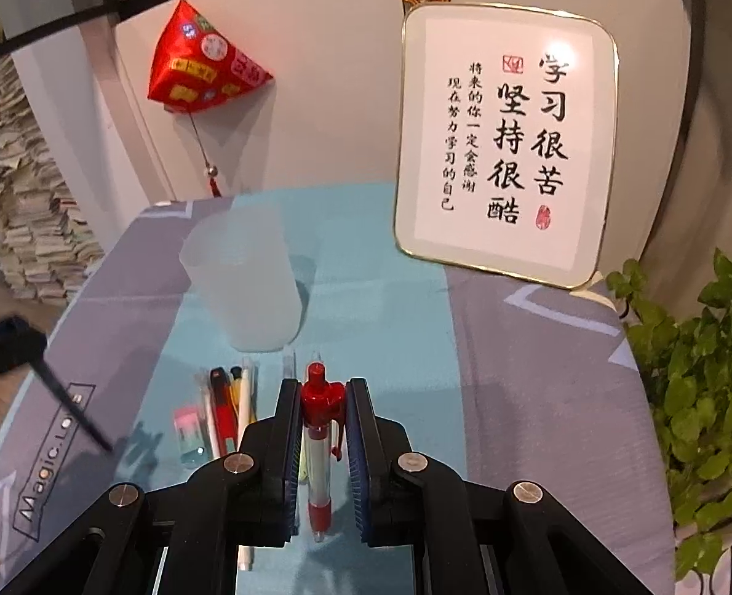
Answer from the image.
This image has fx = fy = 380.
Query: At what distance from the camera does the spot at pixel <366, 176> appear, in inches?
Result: around 26.7in
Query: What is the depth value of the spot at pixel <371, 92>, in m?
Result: around 0.558m
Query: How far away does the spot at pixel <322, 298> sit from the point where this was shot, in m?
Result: around 0.332m
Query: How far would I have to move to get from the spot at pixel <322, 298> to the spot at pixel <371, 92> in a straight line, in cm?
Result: around 40.8cm
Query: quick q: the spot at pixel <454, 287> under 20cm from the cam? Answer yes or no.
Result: no
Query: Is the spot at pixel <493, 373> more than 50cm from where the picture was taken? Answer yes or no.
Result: no
